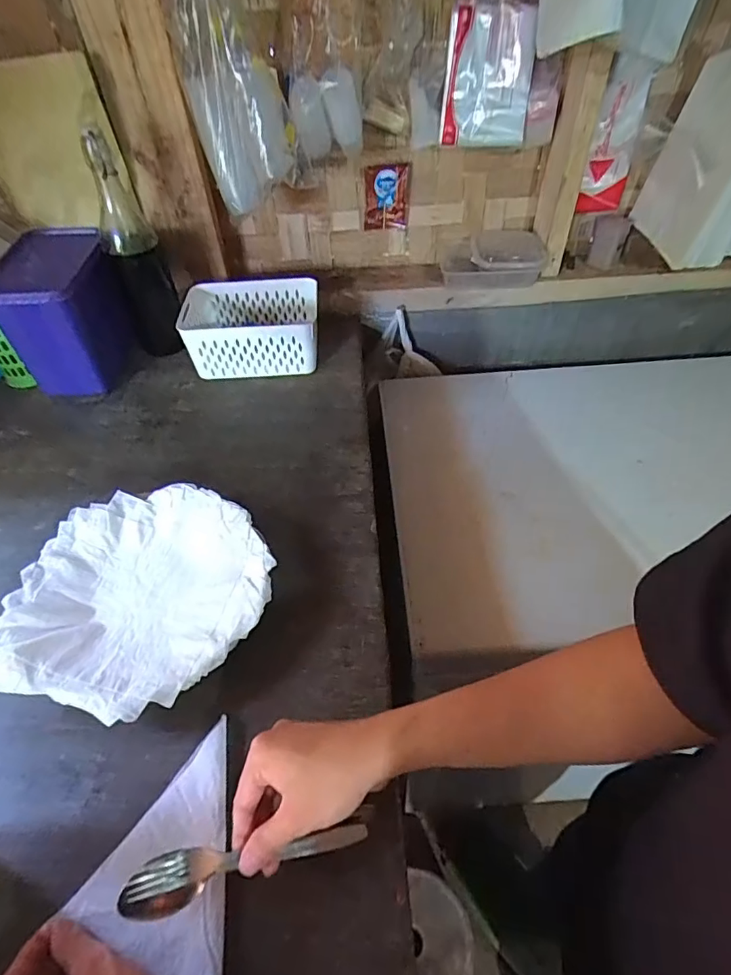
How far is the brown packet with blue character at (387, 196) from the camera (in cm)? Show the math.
Endpoints: (387, 163), (387, 229)
Real size ≈ 10.9 cm
Size in pixels = 229 - 163 = 66 px
Focal length ≈ 510 px
Distance from the camera = focal length × real size / size in pixels = 510 × 10.9 / 66 = 84.2 cm
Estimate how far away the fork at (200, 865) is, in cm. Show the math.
Endpoints: (124, 915), (364, 823)
Real size ≈ 18.1 cm
Size in pixels = √((364 - 124)² + (915 - 823)²) = 257 px
Distance from the camera = focal length × real size / size in pixels = 510 × 18.1 / 257 = 35.9 cm
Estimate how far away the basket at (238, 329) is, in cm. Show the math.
Endpoints: (176, 329), (317, 329)
Real size ≈ 22.5 cm
Size in pixels = 317 - 176 = 141 px
Distance from the camera = focal length × real size / size in pixels = 510 × 22.5 / 141 = 81.4 cm
